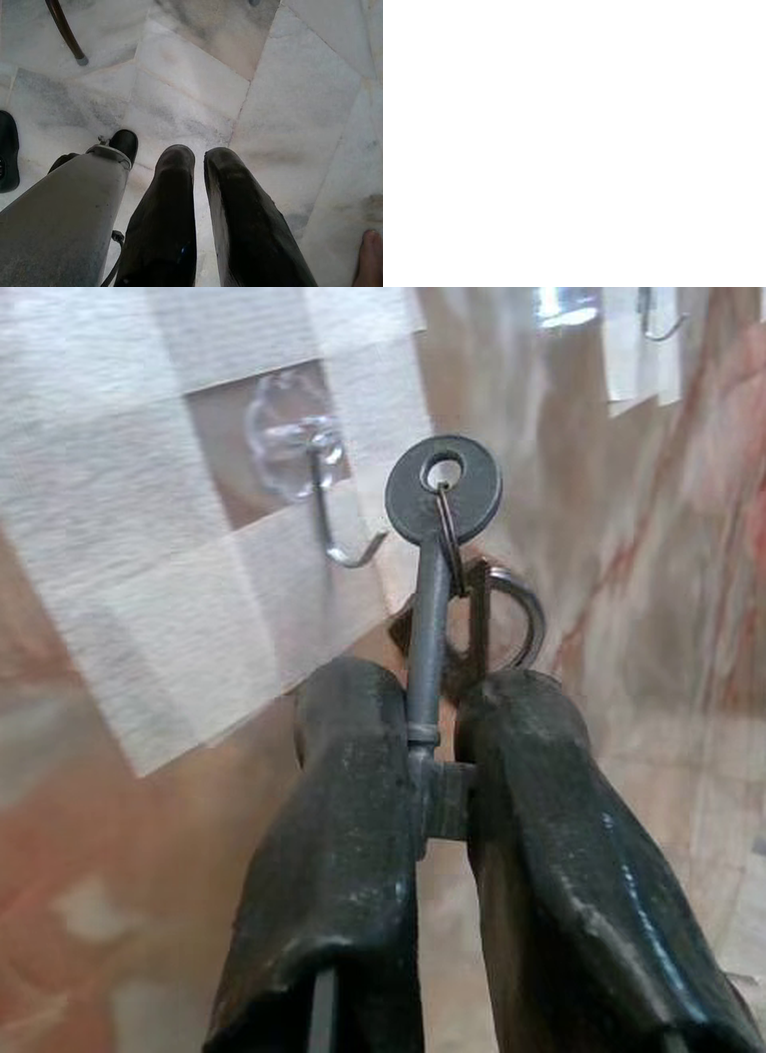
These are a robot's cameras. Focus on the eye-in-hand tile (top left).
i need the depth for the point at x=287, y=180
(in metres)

About 0.712 metres

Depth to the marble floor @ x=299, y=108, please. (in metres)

About 0.693 metres

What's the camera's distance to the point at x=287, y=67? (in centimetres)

About 67.4 centimetres

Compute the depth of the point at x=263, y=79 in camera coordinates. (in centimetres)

About 66.7 centimetres

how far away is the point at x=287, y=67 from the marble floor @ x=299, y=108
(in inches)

About 4.9 inches

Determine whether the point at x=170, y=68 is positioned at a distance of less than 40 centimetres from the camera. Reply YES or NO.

NO

